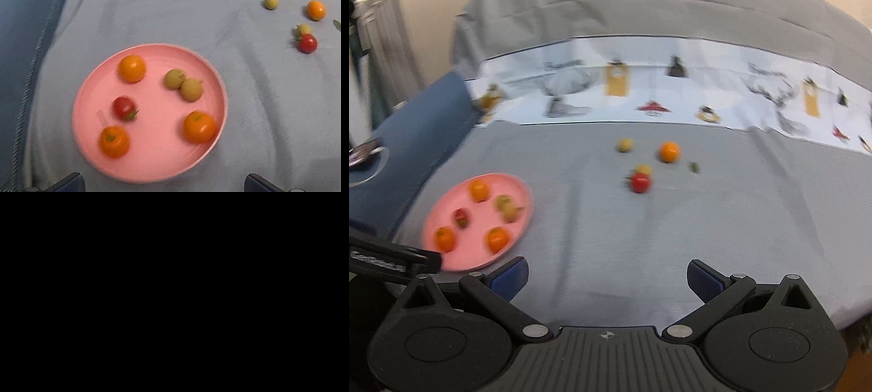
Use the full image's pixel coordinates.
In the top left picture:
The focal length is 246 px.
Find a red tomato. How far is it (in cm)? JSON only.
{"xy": [124, 107], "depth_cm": 30.9}
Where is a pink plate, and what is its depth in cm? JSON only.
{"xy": [159, 163], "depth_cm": 29.3}
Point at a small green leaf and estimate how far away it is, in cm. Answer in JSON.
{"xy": [337, 25], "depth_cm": 35.9}
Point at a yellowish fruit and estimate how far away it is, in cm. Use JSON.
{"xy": [303, 28], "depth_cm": 34.4}
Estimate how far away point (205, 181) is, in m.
0.28
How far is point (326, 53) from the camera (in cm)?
33.7
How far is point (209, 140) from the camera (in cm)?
28.6
